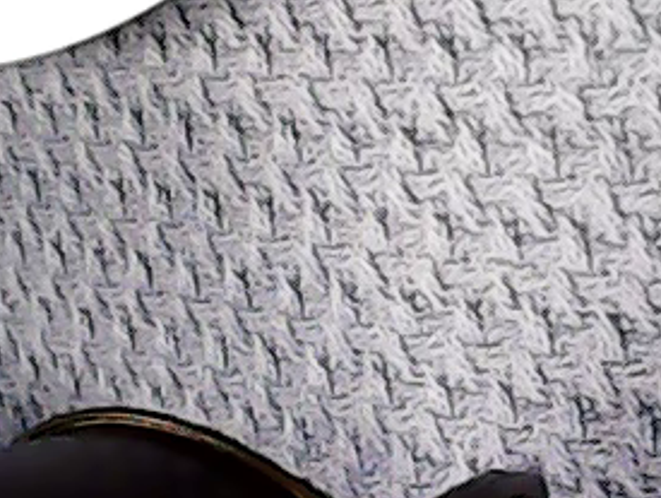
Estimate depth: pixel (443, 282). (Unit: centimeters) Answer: 18.0 cm, roughly.
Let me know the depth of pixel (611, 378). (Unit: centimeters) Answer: Somewhere near 16.7 cm.
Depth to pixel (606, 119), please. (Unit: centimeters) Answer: Around 15.7 cm.
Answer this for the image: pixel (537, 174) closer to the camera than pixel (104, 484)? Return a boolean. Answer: True
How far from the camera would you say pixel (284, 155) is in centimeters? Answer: Somewhere near 19.1 cm.
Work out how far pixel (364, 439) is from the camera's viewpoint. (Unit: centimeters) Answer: 19.9 cm, roughly.
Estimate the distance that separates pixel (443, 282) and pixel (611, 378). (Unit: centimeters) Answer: They're about 2.7 cm apart.
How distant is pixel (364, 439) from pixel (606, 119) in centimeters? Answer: Roughly 6.7 cm in a straight line.
